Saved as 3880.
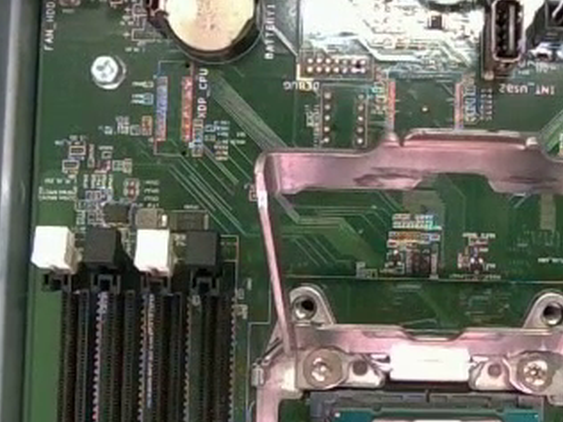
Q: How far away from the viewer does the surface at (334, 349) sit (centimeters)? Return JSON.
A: {"answer_cm": 15.6}
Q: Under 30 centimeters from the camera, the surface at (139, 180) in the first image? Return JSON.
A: {"answer": true}
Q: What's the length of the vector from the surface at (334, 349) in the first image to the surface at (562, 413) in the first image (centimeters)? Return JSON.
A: {"answer_cm": 5.4}
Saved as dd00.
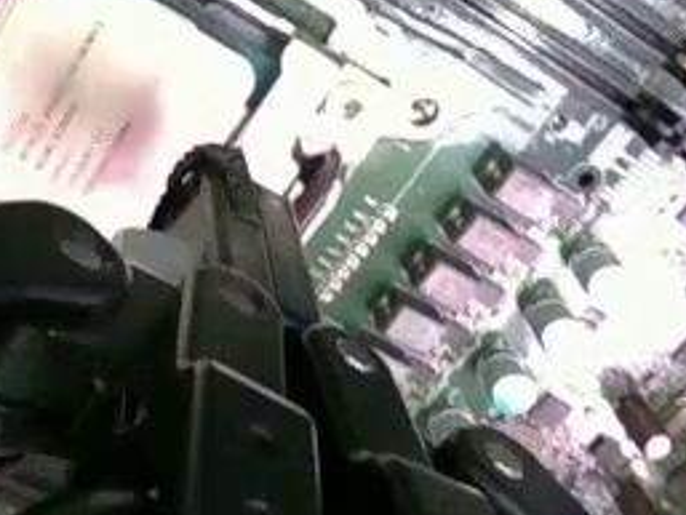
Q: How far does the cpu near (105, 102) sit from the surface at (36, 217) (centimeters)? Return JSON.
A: {"answer_cm": 6.0}
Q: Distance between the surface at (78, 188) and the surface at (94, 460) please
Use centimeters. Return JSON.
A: {"answer_cm": 7.6}
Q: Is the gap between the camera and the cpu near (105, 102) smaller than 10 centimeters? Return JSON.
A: {"answer": false}
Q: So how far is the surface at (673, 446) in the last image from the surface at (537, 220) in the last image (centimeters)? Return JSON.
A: {"answer_cm": 6.5}
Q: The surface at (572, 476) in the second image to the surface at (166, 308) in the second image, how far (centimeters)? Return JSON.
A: {"answer_cm": 13.1}
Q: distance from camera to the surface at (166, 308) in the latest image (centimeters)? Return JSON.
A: {"answer_cm": 12.0}
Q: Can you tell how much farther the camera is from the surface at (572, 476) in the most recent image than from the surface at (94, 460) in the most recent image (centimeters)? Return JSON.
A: {"answer_cm": 11.9}
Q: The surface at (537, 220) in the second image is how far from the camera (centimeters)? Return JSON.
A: {"answer_cm": 19.1}
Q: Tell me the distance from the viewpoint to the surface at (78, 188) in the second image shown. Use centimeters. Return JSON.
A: {"answer_cm": 17.4}
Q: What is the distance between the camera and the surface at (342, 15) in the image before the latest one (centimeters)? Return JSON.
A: {"answer_cm": 16.4}
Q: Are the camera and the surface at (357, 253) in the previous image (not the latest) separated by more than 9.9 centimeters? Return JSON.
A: {"answer": true}
